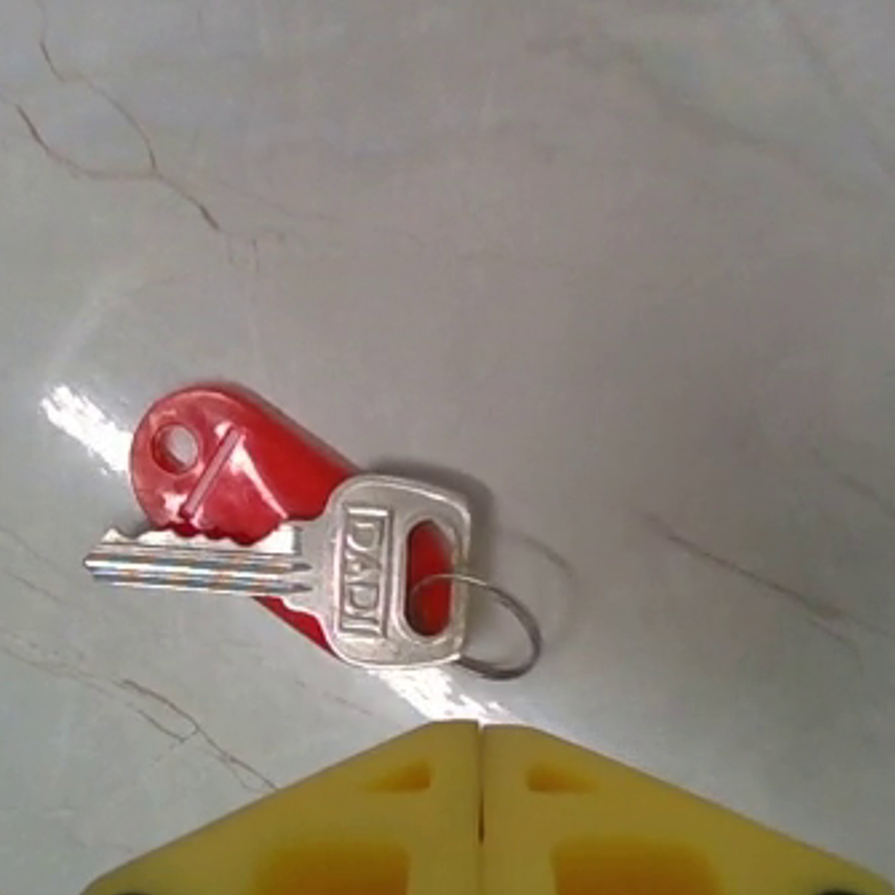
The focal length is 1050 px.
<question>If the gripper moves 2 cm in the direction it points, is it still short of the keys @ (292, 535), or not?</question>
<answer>Yes</answer>
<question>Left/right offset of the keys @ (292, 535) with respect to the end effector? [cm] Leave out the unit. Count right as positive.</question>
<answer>-2.4</answer>
